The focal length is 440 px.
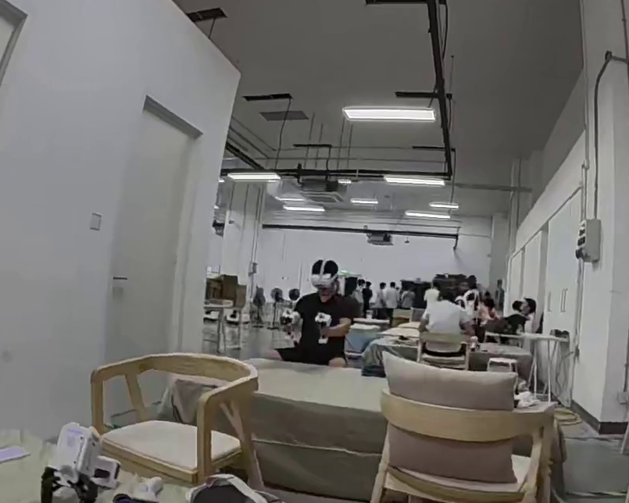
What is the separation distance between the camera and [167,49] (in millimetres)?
3164

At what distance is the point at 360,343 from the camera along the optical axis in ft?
17.36

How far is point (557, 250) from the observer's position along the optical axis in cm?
494.9

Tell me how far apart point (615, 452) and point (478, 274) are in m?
5.26

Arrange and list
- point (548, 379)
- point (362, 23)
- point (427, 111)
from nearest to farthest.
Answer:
point (548, 379), point (427, 111), point (362, 23)

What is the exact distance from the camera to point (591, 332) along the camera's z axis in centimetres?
334.0

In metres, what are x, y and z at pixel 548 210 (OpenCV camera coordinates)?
(3.262, -0.630, 5.638)

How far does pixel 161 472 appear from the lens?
1257mm

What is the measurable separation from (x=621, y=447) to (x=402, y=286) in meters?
5.57

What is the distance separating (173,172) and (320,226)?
16.634ft

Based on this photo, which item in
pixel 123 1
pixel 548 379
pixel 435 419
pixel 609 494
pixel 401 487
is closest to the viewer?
pixel 435 419

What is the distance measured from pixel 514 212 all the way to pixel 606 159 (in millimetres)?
4224

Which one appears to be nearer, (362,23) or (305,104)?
(362,23)

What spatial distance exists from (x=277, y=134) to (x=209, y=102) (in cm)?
648.2

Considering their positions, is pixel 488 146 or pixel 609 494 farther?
pixel 488 146

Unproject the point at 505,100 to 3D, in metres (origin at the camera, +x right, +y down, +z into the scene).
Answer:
(3.548, -3.024, 7.760)

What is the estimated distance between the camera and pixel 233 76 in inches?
162.88

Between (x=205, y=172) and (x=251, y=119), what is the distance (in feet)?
21.85

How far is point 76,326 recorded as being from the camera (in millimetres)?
2600

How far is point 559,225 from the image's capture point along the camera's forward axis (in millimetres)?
4885

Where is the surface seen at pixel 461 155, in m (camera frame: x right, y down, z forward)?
(2.813, -1.928, 8.297)

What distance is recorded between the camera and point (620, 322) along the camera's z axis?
112.36 inches

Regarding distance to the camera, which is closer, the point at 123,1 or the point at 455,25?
the point at 123,1
